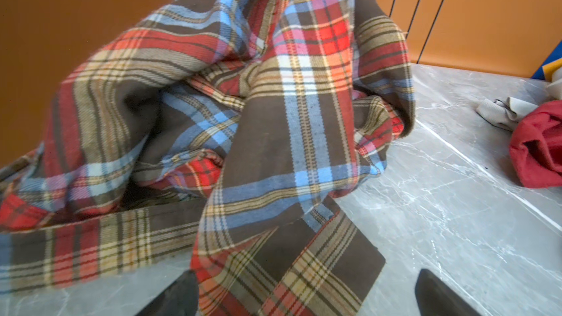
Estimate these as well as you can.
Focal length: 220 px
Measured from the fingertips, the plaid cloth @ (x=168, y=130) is 13cm away.
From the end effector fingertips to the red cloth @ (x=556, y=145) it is 29cm.
